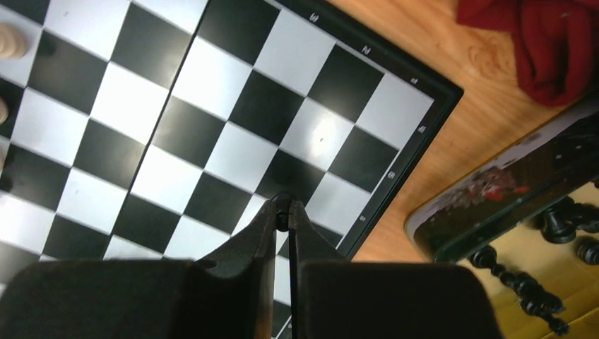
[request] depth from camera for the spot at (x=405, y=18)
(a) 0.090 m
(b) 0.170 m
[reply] b
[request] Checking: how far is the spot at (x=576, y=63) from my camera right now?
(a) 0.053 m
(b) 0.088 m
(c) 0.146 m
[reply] c
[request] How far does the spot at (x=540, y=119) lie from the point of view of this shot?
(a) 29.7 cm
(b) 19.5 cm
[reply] b
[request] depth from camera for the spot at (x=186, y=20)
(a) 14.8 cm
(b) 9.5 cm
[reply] a
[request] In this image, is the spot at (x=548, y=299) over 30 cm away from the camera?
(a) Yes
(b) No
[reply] b
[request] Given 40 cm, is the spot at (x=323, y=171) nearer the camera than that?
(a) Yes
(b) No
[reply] a
